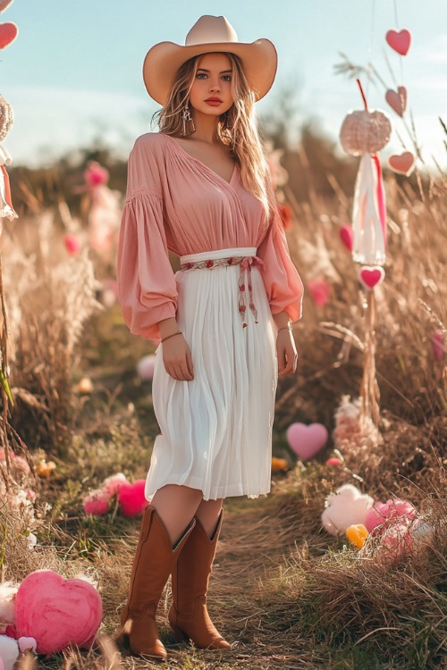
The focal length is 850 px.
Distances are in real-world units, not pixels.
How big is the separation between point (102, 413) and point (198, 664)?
321 centimetres

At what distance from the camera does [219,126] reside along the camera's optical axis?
116 inches

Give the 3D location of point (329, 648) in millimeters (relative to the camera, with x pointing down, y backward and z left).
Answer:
(997, -2711, -337)

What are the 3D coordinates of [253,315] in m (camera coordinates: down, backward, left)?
(-0.06, -2.84, -0.10)

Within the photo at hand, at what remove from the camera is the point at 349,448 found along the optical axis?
13.5 ft

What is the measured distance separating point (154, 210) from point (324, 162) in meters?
11.0

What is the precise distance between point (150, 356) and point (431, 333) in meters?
2.67

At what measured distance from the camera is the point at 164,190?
2.78 meters

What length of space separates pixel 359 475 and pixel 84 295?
6.06 feet

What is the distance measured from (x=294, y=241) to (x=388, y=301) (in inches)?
76.1

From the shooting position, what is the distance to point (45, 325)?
5016 mm

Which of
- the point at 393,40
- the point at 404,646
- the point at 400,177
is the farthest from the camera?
the point at 400,177

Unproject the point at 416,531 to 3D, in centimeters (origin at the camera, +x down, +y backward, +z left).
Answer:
(66, -286, -65)

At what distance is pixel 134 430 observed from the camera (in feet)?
17.7

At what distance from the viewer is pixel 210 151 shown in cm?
290

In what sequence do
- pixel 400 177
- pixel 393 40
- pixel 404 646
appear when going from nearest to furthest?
pixel 404 646
pixel 393 40
pixel 400 177

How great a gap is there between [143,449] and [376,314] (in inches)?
59.7

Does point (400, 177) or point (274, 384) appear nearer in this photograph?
point (274, 384)

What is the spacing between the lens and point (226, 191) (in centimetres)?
280

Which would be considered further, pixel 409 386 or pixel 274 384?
pixel 409 386

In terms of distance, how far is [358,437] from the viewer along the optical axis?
427 centimetres

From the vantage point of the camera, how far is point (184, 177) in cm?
277

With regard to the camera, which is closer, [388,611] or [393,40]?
[388,611]
